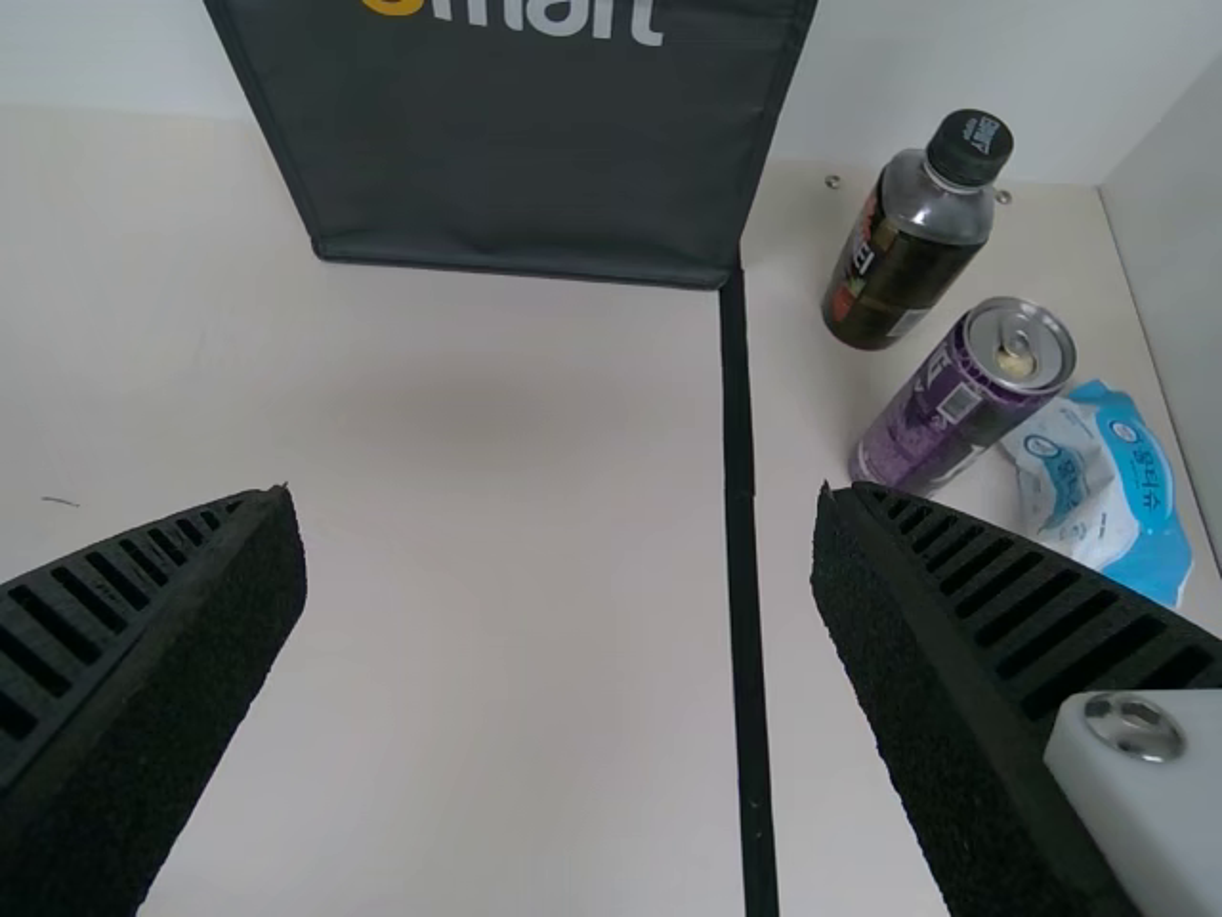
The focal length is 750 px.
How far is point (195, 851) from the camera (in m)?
0.371
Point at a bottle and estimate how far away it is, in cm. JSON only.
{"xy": [919, 249], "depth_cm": 43.4}
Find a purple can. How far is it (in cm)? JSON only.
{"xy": [948, 411], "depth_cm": 37.6}
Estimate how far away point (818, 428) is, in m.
0.499
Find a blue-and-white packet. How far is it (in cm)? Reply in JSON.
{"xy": [1098, 488], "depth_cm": 42.6}
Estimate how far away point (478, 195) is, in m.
0.473
